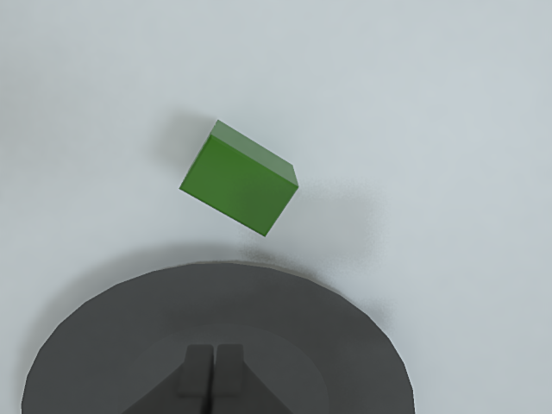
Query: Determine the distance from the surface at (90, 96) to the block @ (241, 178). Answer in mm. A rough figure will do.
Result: roughly 98 millimetres
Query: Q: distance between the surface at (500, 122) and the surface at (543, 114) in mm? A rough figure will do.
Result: I get 24 millimetres.
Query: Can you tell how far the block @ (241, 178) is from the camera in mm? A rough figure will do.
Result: The camera is 214 millimetres from the block @ (241, 178).
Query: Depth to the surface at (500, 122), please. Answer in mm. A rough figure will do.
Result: 254 millimetres.
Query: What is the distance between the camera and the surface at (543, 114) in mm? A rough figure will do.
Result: 253 millimetres.
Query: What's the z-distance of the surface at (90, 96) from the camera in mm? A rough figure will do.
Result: That's 240 millimetres.
